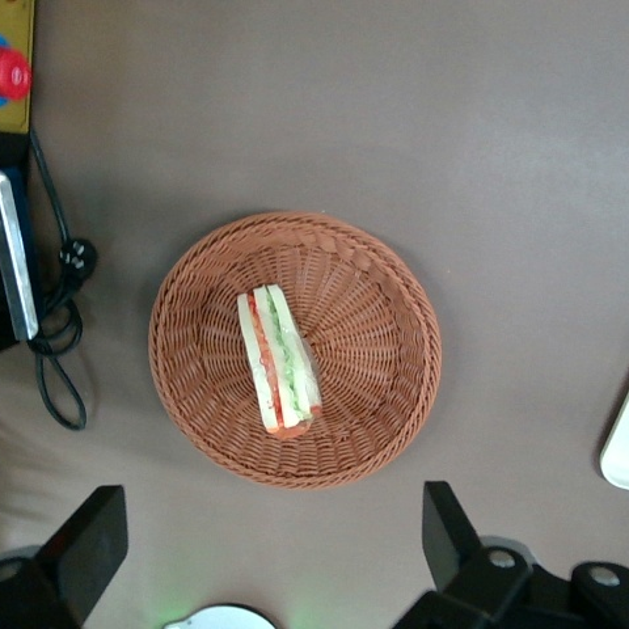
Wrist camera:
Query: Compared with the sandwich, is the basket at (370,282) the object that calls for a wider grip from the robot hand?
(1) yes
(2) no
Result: 1
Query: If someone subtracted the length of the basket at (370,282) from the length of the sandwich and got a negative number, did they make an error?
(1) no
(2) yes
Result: 1
